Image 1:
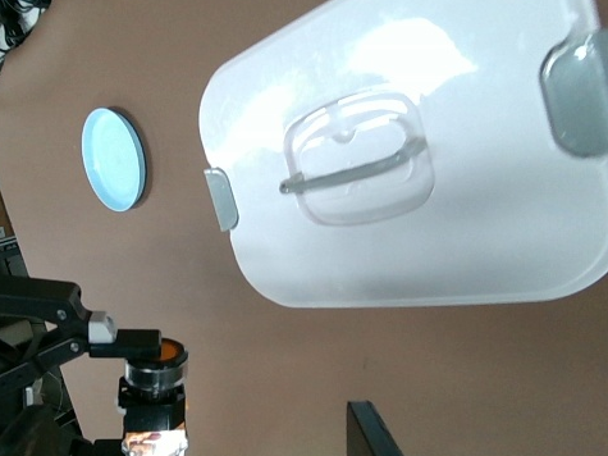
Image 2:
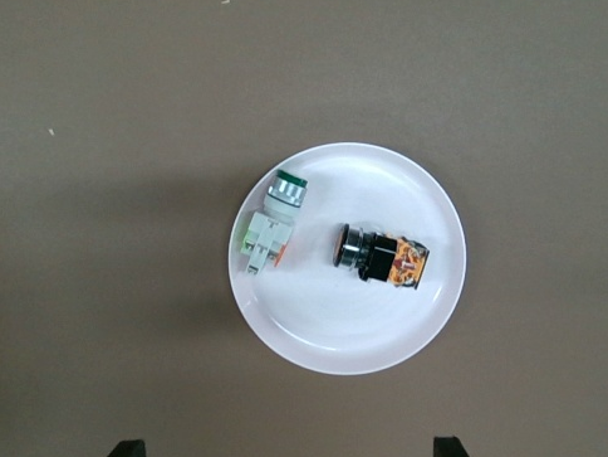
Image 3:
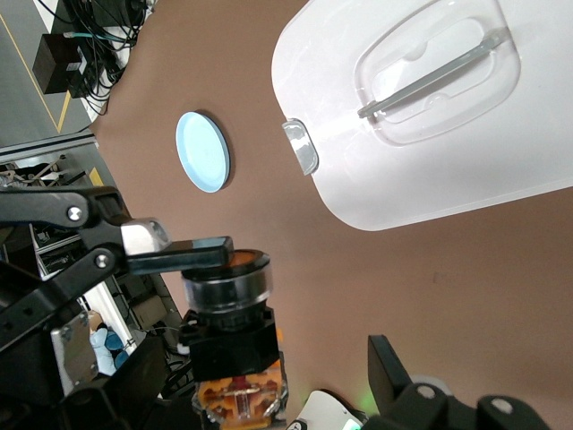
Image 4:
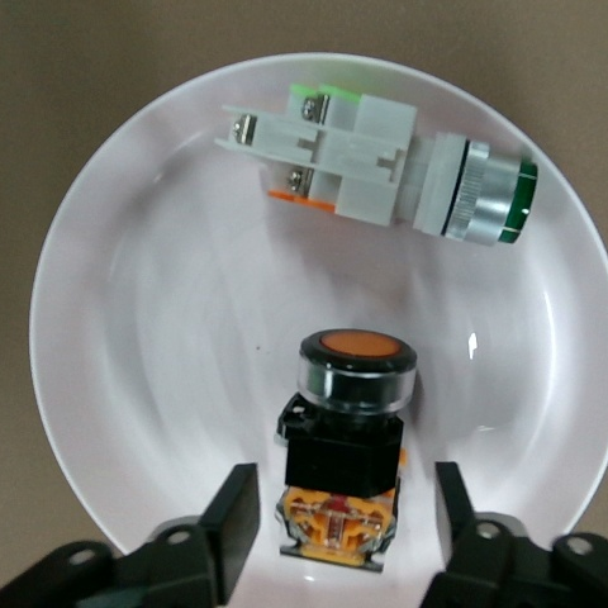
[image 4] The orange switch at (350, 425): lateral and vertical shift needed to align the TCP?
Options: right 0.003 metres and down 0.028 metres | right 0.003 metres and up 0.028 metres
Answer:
right 0.003 metres and up 0.028 metres
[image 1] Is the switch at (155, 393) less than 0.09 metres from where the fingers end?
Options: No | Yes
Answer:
No
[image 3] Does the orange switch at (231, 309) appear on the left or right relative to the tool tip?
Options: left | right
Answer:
left
